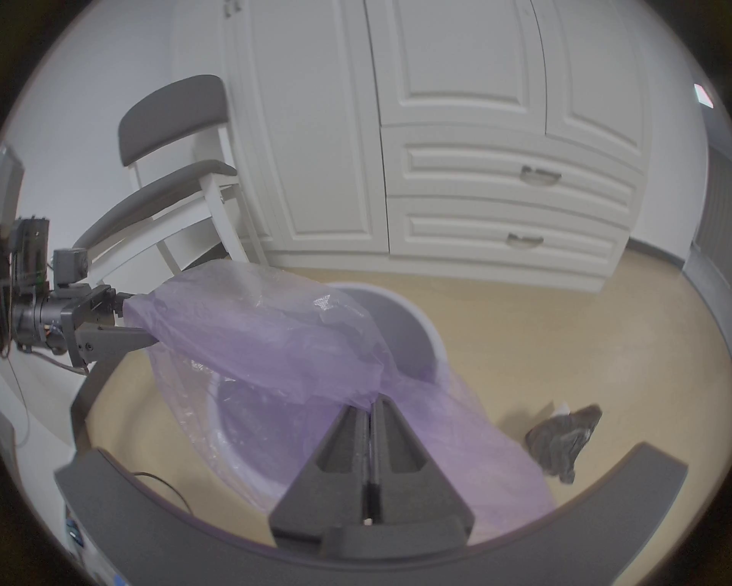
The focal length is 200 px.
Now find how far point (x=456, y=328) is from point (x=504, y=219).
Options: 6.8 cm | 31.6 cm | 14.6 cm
31.6 cm
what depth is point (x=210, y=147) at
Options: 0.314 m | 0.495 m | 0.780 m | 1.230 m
0.495 m
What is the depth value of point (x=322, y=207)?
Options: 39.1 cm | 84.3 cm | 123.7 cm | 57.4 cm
57.4 cm
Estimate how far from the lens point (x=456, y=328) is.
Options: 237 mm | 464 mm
464 mm
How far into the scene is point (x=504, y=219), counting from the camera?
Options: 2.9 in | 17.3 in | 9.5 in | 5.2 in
17.3 in
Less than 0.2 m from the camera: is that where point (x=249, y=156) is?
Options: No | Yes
No
